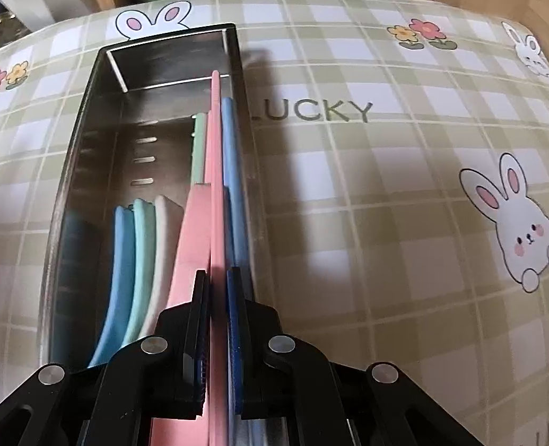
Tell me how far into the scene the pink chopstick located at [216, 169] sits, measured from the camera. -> 16.3 cm
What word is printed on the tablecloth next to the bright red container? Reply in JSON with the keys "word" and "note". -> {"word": "LUCKY", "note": "The container is black, not bright red."}
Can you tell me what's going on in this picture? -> A black gripper is positioned over a black open container holding slim coloured sticks and other pastel pieces, set on a checked tablecloth decorated with rabbits and flowers.
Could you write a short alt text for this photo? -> A black gripper reaches over a dark container of pastel-coloured sticks and plastic pieces on a checked tablecloth with cartoon rabbits.
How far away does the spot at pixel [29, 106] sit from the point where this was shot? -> 21.0 cm
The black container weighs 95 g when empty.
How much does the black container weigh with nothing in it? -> The black container weighs 95 g when empty.
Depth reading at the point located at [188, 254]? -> 13.9 cm
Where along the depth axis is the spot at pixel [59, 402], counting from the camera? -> 5.1 cm
